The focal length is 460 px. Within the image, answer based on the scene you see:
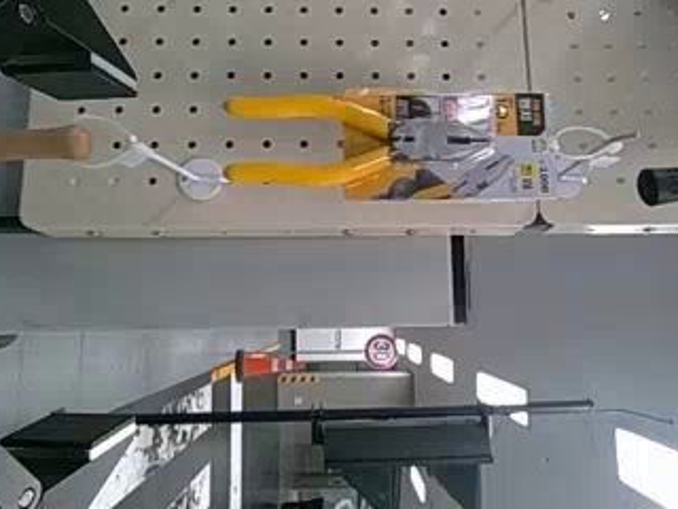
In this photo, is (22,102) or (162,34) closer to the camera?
(162,34)

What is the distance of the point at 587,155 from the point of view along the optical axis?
28.2 cm

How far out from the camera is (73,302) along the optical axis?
14.63 inches

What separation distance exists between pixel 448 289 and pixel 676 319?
2270mm

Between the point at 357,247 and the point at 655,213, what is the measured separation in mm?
243

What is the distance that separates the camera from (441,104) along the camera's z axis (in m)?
0.28

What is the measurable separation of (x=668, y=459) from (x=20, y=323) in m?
2.53

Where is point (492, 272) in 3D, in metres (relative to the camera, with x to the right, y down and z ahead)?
(0.714, 0.084, 2.103)

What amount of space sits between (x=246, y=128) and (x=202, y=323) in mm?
159

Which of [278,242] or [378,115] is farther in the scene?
[278,242]

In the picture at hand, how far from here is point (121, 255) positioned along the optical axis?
14.81 inches

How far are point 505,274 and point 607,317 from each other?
512 millimetres

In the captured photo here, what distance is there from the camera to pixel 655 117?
0.37 meters

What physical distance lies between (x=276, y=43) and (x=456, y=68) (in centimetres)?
14.9

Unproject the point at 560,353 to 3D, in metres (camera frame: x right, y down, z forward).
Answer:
(1.014, 0.453, 2.052)

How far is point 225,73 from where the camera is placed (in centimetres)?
37.1

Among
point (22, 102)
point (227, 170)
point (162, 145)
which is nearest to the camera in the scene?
point (227, 170)

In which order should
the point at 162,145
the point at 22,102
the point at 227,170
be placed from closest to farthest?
the point at 227,170 → the point at 162,145 → the point at 22,102

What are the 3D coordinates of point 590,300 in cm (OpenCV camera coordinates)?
(116.8, 21.3, 208.0)

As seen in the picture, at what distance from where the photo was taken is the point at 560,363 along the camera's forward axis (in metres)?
2.05

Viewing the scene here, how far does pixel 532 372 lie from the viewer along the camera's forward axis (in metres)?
2.04

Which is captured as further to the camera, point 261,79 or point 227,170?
point 261,79

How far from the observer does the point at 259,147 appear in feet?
1.19
